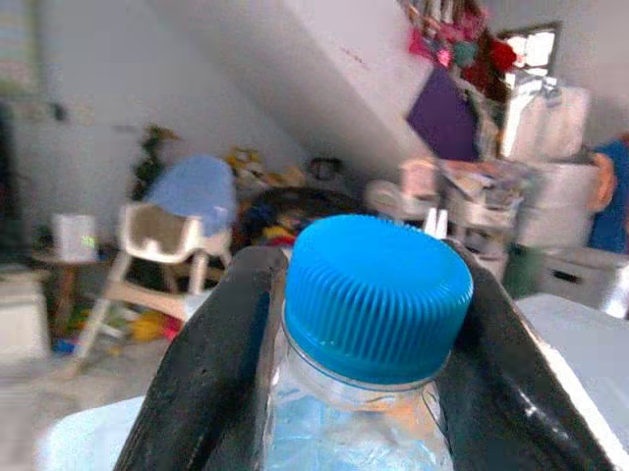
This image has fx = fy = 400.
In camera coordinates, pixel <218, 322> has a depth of 2.5 inches.
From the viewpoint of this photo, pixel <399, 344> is 2.4 inches away.
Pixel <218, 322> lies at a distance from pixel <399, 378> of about 1.2 inches.
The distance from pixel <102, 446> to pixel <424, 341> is 12.3 inches.
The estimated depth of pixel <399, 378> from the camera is 2.5 inches.
